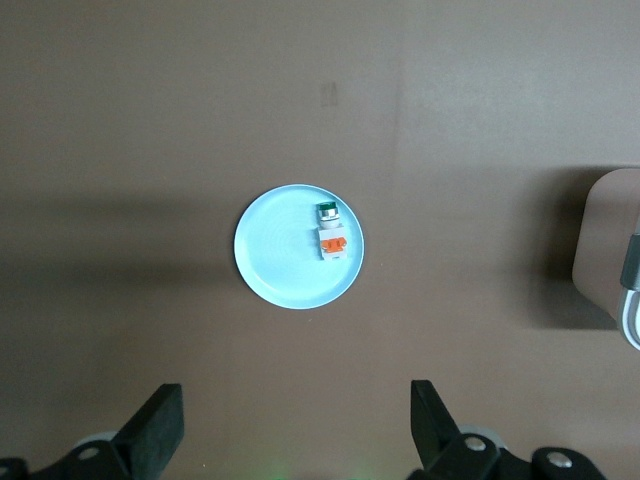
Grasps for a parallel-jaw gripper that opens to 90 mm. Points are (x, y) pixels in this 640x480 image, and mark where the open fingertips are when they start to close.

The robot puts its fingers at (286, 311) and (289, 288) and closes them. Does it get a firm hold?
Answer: Yes

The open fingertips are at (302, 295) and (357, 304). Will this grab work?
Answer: No

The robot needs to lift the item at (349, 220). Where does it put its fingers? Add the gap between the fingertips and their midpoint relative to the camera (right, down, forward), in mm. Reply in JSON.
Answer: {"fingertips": [[312, 249], [369, 255]], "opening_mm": 82, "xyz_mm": [26, 11, 564]}

